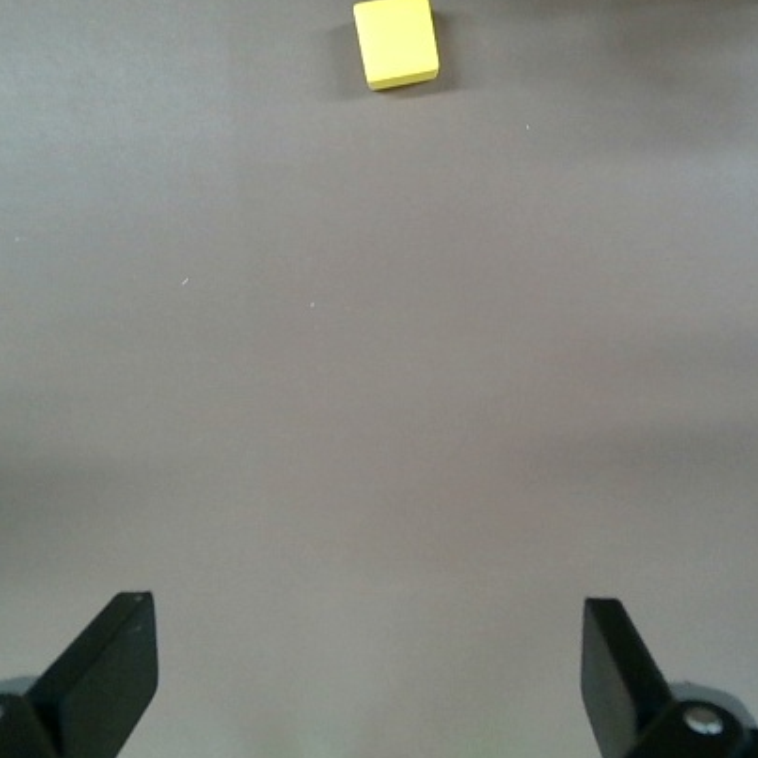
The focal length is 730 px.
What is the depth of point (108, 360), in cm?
57.5
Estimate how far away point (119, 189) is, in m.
0.545
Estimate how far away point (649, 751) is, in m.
0.101
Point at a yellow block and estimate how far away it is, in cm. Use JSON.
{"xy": [395, 32], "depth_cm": 47.7}
